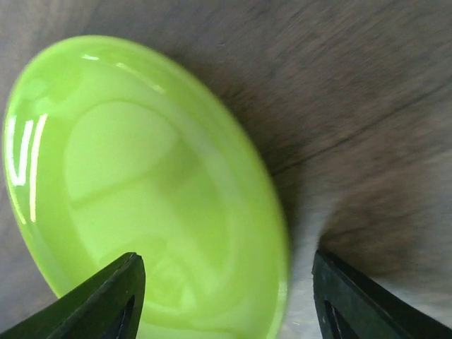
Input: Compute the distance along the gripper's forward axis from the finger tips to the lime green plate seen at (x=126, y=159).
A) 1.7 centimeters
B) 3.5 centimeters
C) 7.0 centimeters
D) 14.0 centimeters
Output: B
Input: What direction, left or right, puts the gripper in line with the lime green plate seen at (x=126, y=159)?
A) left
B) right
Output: A
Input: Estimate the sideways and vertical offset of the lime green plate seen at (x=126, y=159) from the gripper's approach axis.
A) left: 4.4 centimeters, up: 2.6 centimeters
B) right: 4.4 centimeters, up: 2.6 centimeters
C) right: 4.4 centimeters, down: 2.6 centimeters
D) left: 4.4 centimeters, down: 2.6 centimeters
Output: A
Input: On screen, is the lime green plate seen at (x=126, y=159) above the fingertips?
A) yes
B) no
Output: A
